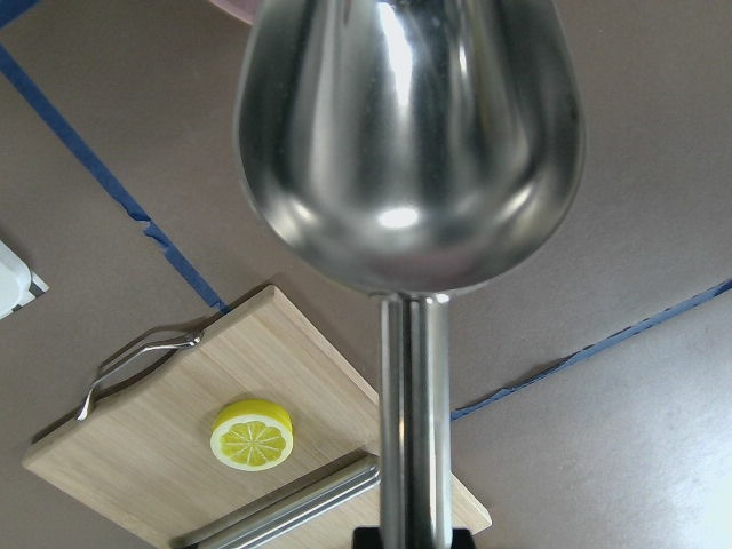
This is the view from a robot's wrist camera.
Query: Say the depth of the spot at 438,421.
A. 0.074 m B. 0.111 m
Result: B.
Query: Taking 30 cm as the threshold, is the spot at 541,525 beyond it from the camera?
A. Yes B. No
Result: A.
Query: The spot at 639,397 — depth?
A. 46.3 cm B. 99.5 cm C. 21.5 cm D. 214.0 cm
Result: A.
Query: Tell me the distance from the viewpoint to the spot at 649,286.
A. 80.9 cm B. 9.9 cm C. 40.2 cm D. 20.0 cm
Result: C.
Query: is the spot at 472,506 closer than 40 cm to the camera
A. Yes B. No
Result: B.
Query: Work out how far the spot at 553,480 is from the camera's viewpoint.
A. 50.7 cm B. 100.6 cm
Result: A.
